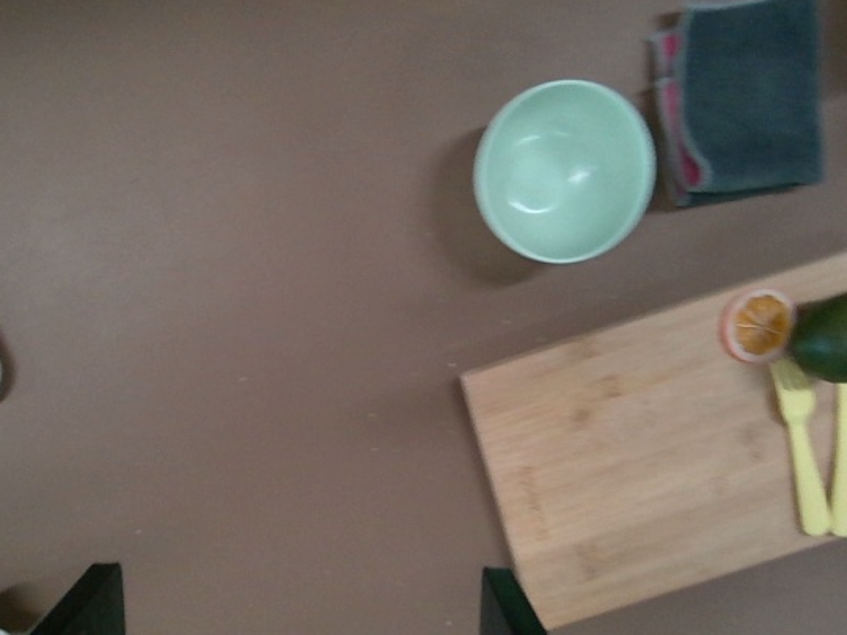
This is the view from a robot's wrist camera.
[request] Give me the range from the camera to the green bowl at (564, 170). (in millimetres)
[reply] about 447 mm
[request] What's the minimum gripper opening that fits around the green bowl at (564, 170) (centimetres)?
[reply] about 12 cm
